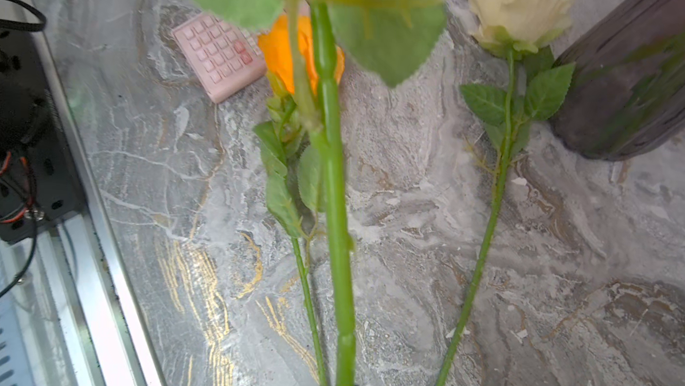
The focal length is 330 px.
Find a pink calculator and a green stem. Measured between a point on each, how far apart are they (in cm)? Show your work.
Pink calculator: pixel (223, 53), depth ≈ 30.0 cm
Green stem: pixel (509, 134), depth ≈ 28.6 cm
Gap across the image ≈ 26.5 cm
Depth gap = 30.0 − 28.6 = 1.4 cm
Straight-line distance = √(gap across the image² + depth gap²) = √(26.5² + 1.4²) = 26.5 cm
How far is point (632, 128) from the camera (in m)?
0.251
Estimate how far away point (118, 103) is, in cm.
30.9
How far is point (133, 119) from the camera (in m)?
0.305
